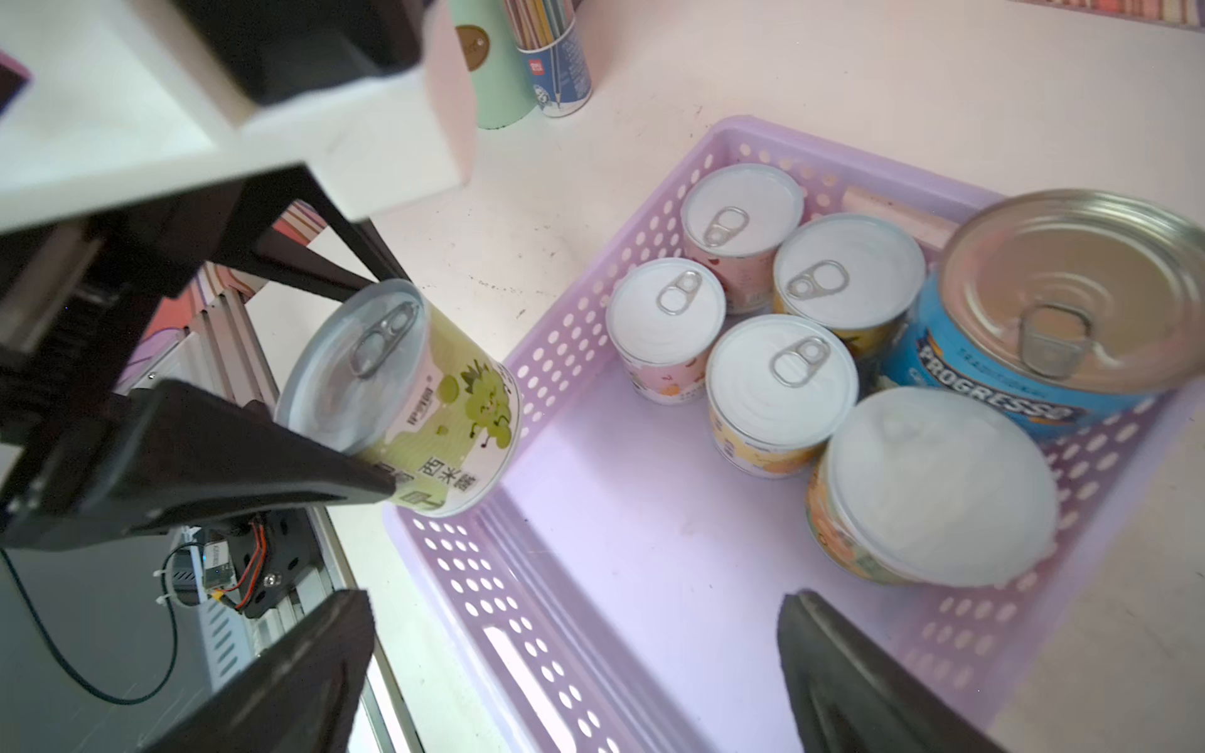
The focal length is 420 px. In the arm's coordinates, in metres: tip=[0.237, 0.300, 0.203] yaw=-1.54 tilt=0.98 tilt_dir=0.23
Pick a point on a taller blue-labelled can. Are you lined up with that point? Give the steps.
Taller blue-labelled can: pixel (1056, 322)
Spot straight below the gripper: (670, 615)
Gap right in the image: about 0.169 m
Gap up in the image: about 0.096 m
Image right, in the arm's axes = (cos(yaw), sin(yaw)) = (cos(-1.54), sin(-1.54)) = (0.031, -1.000)
Image up, in the arm's axes = (-sin(yaw), cos(yaw)) = (1.000, 0.031)
Move = gap right * image right + gap up * image up = 0.169 * (0.031, -1.000) + 0.096 * (1.000, 0.031) = (0.101, -0.166) m
Goal = tip + move = (0.237, 0.300) + (0.101, -0.166) = (0.338, 0.134) m
Length of the move = sqrt(0.101^2 + (-0.166)^2) = 0.194 m
Lined up (within 0.02 m)? 0.194 >= 0.02, so no
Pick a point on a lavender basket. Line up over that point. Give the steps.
Lavender basket: pixel (609, 582)
Spot straight below the gripper: (670, 615)
Gap right in the image: about -0.037 m
Gap up in the image: about 0.018 m
Image right, in the arm's axes = (cos(yaw), sin(yaw)) = (cos(-1.54), sin(-1.54)) = (0.031, -1.000)
Image up, in the arm's axes = (-sin(yaw), cos(yaw)) = (1.000, 0.031)
Move = gap right * image right + gap up * image up = -0.037 * (0.031, -1.000) + 0.018 * (1.000, 0.031) = (0.017, 0.038) m
Goal = tip + move = (0.237, 0.300) + (0.017, 0.038) = (0.254, 0.338) m
Length of the move = sqrt(0.017^2 + 0.038^2) = 0.042 m
Lined up already (within 0.02 m)? 0.042 >= 0.02, so no
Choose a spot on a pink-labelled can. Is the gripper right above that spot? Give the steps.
Pink-labelled can: pixel (667, 304)
Spot straight below the gripper: (670, 615)
Gap right in the image: about 0.019 m
Gap up in the image: about 0.169 m
Image right, in the arm's axes = (cos(yaw), sin(yaw)) = (cos(-1.54), sin(-1.54)) = (0.031, -1.000)
Image up, in the arm's axes = (-sin(yaw), cos(yaw)) = (1.000, 0.031)
Move = gap right * image right + gap up * image up = 0.019 * (0.031, -1.000) + 0.169 * (1.000, 0.031) = (0.170, -0.014) m
Goal = tip + move = (0.237, 0.300) + (0.170, -0.014) = (0.407, 0.286) m
Length of the move = sqrt(0.170^2 + (-0.014)^2) = 0.171 m
Lined up (within 0.02 m)? 0.171 >= 0.02, so no
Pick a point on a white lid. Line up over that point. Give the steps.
White lid: pixel (784, 401)
Spot straight below the gripper: (670, 615)
Gap right in the image: about 0.077 m
Gap up in the image: about 0.097 m
Image right, in the arm's axes = (cos(yaw), sin(yaw)) = (cos(-1.54), sin(-1.54)) = (0.031, -1.000)
Image up, in the arm's axes = (-sin(yaw), cos(yaw)) = (1.000, 0.031)
Move = gap right * image right + gap up * image up = 0.077 * (0.031, -1.000) + 0.097 * (1.000, 0.031) = (0.099, -0.074) m
Goal = tip + move = (0.237, 0.300) + (0.099, -0.074) = (0.336, 0.226) m
Length of the move = sqrt(0.099^2 + (-0.074)^2) = 0.124 m
Lined up already (within 0.02 m)? 0.124 >= 0.02, so no
